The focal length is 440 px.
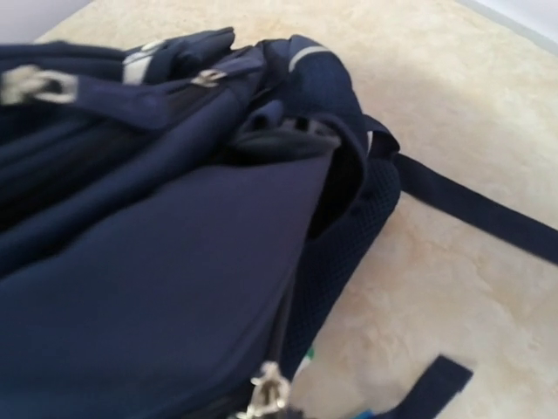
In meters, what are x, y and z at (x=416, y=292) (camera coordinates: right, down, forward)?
(0.090, 0.053, 0.274)

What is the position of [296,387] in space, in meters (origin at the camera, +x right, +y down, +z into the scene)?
(0.014, 0.108, 0.261)

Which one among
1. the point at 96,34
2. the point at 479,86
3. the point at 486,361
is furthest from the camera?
the point at 96,34

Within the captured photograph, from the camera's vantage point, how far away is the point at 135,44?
19.65 inches

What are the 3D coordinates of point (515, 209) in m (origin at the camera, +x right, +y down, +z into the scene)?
(0.167, -0.001, 0.286)

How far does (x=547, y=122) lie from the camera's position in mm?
315

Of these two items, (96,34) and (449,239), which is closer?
(449,239)

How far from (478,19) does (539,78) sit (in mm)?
94

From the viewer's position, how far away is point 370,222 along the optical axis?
268 millimetres

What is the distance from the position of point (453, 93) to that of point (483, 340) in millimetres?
204

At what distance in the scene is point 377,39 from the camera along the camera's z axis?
0.405m

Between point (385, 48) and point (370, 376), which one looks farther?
point (385, 48)

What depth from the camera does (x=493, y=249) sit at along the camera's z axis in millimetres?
276

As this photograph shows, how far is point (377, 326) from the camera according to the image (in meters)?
0.269

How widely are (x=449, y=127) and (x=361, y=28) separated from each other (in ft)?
0.496

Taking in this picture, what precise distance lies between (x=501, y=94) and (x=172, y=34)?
36.0cm

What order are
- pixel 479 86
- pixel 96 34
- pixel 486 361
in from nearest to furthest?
pixel 486 361, pixel 479 86, pixel 96 34

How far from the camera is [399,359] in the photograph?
25.6cm

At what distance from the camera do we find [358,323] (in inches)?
10.77

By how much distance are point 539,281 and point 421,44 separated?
241 mm

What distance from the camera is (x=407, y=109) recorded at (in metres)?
0.353

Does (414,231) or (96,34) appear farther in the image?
(96,34)

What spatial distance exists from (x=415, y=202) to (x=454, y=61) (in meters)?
0.153
